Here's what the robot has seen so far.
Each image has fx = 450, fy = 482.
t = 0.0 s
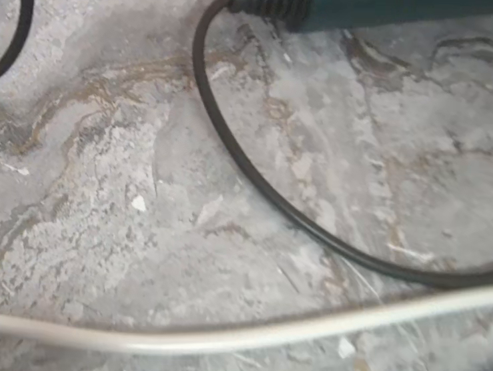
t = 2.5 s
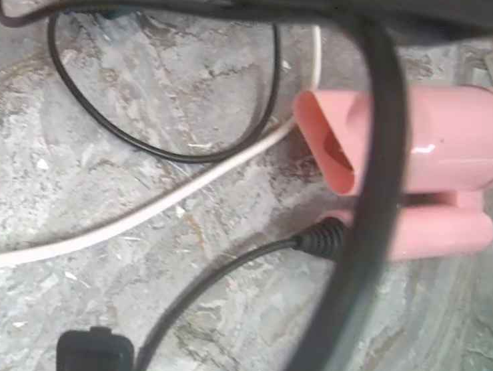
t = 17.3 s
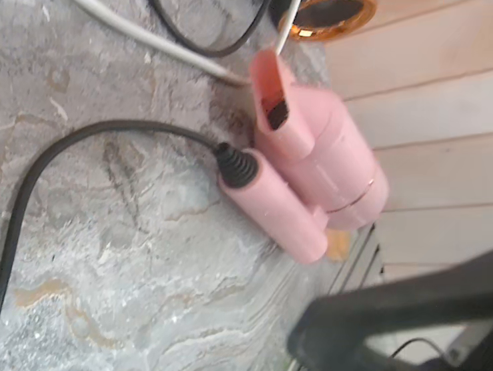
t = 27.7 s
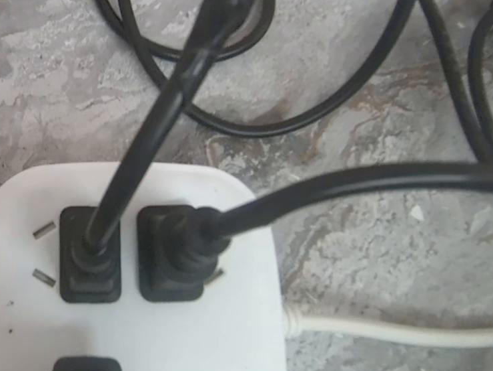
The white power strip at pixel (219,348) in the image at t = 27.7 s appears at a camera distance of 139 millimetres.
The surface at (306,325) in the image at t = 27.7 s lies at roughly 185 millimetres from the camera.
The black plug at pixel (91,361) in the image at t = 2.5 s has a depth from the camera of 98 millimetres.
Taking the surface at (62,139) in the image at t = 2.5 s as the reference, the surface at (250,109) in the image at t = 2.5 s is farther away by 86 millimetres.
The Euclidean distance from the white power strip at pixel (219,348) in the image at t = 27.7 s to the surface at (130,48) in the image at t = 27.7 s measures 110 millimetres.
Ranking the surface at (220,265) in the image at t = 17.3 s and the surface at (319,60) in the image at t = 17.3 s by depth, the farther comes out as the surface at (319,60) in the image at t = 17.3 s.
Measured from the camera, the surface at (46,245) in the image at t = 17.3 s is 177 millimetres away.
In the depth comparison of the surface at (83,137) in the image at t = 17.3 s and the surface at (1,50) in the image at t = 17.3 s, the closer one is the surface at (1,50) in the image at t = 17.3 s.
